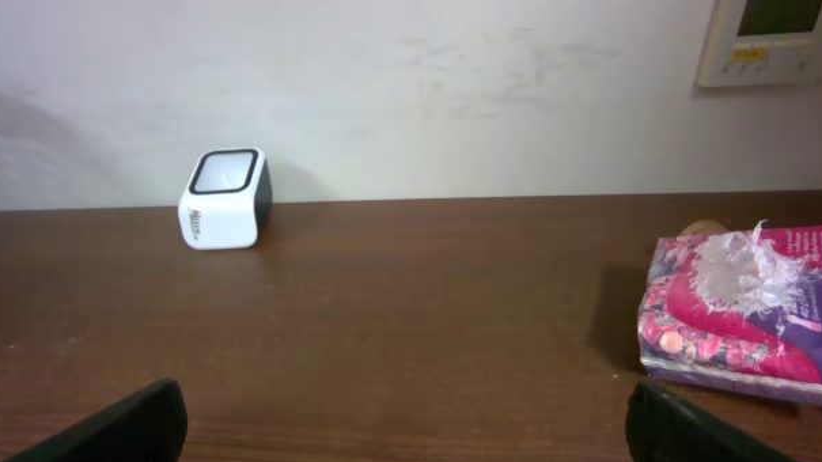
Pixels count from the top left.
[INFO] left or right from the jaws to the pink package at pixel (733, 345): right
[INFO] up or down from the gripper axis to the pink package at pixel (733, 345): down
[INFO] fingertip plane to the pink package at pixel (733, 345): 15 cm
